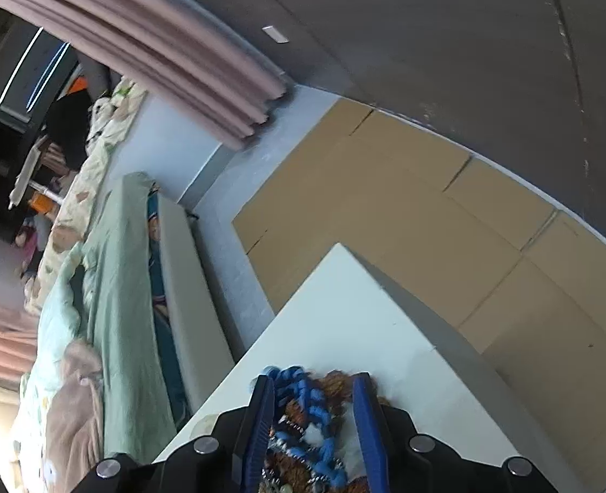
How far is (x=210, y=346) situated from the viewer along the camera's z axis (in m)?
0.826

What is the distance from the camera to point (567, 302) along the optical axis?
1.501ft

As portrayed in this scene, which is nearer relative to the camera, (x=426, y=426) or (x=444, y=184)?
(x=426, y=426)

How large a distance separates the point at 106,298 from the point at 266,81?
1.206m

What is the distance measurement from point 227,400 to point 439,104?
0.745 m

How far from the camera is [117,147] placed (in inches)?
56.25

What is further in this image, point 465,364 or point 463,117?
point 463,117

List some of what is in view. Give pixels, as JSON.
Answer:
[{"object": "blue bracelet", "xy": [311, 413]}]

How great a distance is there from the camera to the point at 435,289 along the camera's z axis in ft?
2.187

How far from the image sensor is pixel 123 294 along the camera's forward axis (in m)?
0.747

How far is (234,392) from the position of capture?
0.911 ft

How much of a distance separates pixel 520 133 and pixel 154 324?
92.1 cm

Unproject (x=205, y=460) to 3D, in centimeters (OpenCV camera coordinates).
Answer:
(-2.4, 4.9, 6.4)

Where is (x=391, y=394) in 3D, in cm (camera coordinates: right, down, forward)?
(5.3, 8.7, 17.9)

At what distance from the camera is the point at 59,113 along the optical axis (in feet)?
4.928

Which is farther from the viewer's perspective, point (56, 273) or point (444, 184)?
point (56, 273)

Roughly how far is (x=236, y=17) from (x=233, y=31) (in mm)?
245

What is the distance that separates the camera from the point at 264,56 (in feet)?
4.725
